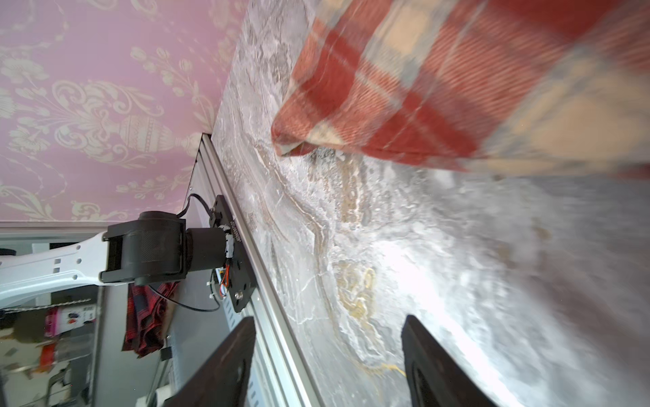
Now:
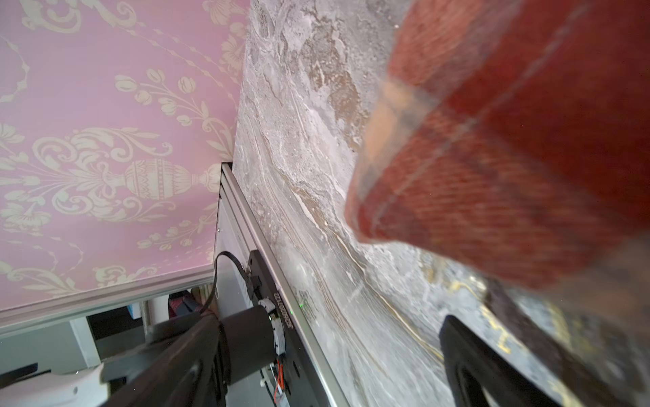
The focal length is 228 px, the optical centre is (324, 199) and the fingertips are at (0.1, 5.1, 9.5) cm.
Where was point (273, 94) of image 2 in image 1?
[250, 83]
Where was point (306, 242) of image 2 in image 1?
[257, 179]
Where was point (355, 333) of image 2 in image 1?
[276, 225]
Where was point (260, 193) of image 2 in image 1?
[231, 152]
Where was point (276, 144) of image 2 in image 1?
[247, 116]
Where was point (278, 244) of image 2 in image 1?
[239, 185]
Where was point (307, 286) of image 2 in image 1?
[253, 207]
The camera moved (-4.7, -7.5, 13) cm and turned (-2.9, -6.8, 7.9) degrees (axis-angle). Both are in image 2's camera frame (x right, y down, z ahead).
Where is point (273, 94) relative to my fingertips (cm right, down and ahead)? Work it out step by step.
Same point in image 1: (250, 83)
Lens distortion: small, but non-square pixels can throw off triangulation
Estimated depth ≈ 26.0 cm
Right of the camera ≈ -5.9 cm
Down from the camera ≈ -11.1 cm
From the fingertips = (right, down, depth) - fingertips = (-5.9, -11.1, 26.0) - (0.1, 5.1, 9.5) = (-6.0, -16.2, 16.5) cm
Between the fingers? no
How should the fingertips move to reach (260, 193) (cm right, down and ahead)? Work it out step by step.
Same point in image 1: (231, 152)
Lens distortion: small, but non-square pixels can throw off triangulation
Estimated depth ≈ 31.2 cm
Right of the camera = (x - centre x) * depth / focal length = (260 - 324) * 31.2 / 228 = -8.8 cm
Down from the camera = (y - centre y) * depth / focal length = (193 - 199) * 31.2 / 228 = -0.8 cm
From the fingertips = (right, down, depth) - fingertips = (-8.8, -0.8, 31.2) - (0.1, 5.1, 9.5) = (-8.9, -5.9, 21.7) cm
Between the fingers? no
